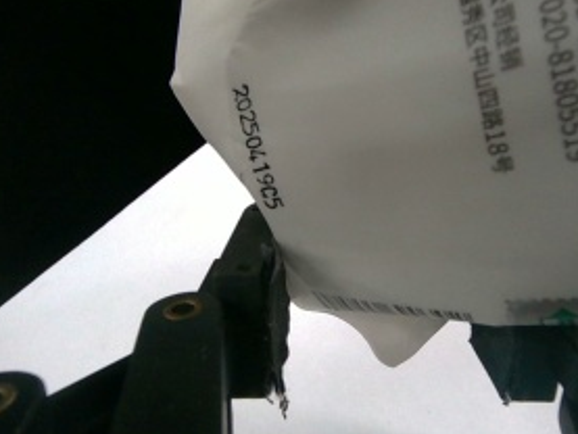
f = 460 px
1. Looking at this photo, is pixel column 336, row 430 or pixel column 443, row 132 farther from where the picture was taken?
Pixel column 336, row 430.
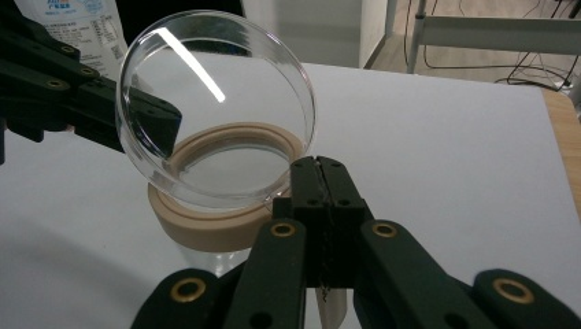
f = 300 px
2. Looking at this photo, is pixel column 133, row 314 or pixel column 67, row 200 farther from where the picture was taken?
Pixel column 67, row 200.
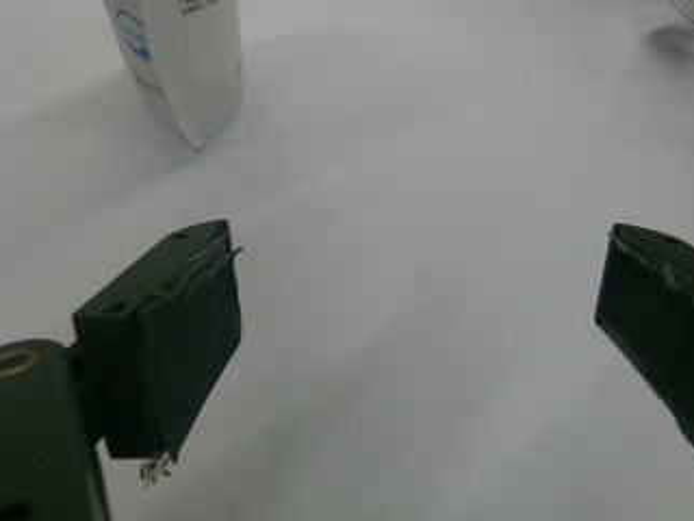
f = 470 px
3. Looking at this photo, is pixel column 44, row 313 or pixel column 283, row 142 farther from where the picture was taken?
Pixel column 283, row 142.
